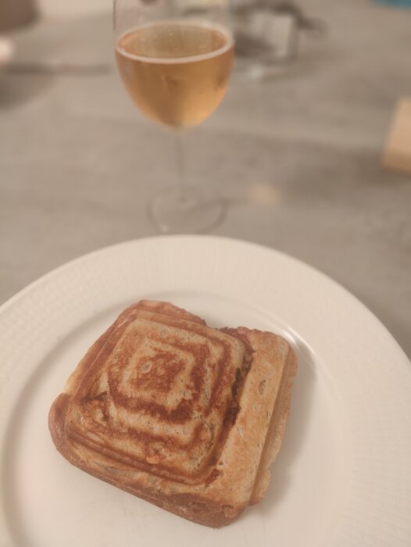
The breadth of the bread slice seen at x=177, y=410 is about 11 centimetres.
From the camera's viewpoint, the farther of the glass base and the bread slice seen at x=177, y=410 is the glass base.
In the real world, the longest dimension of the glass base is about 7 centimetres.
